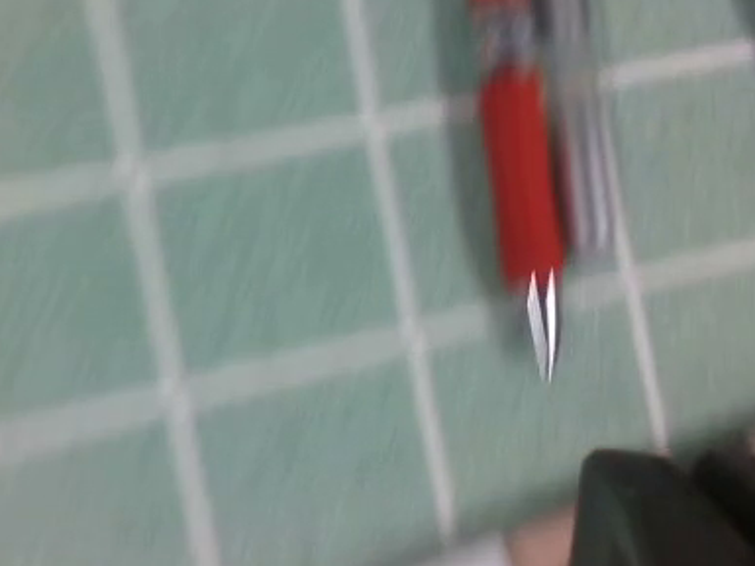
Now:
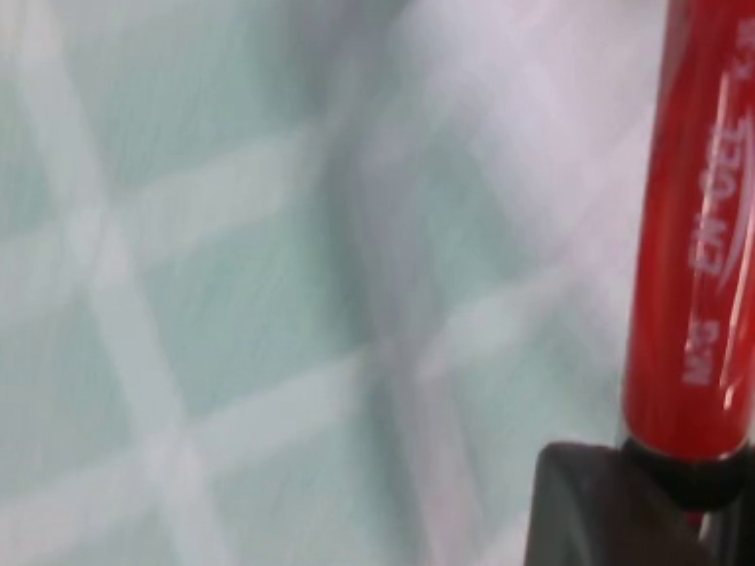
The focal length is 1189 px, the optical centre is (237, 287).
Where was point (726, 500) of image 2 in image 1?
on the gripper
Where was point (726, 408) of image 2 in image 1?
moved
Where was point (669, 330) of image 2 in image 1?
moved
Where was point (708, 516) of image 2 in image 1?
on the gripper
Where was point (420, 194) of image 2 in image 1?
out of view
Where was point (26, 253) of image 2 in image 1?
out of view
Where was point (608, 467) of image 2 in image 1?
on the gripper
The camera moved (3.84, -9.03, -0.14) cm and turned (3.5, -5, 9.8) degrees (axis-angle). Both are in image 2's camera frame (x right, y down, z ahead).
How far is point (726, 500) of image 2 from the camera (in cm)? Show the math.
In image 1: it moves with the camera, so can't triangulate
Depth by eye ~ 11.0 cm
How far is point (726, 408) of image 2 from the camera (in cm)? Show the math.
In image 1: it moved, so can't triangulate
Depth by eye ~ 10.5 cm
